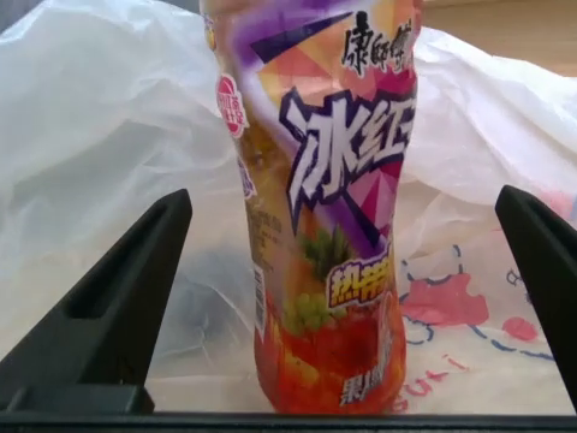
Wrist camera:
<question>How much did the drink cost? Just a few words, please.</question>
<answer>Can't tell from the photo.</answer>
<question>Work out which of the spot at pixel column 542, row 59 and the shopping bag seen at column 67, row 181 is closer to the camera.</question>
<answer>The shopping bag seen at column 67, row 181.</answer>
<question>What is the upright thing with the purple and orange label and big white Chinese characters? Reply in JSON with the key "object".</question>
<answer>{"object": "drink bottle"}</answer>
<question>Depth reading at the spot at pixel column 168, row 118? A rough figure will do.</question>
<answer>16 centimeters.</answer>
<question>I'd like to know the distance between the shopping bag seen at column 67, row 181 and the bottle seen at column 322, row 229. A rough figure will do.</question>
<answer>10 centimeters.</answer>
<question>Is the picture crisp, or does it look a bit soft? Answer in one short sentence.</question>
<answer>The picture looks a bit soft, with fine details slightly blurred.</answer>
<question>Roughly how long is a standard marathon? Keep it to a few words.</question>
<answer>About 42.2 kilometres.</answer>
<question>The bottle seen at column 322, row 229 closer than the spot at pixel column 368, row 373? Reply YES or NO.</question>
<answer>YES.</answer>
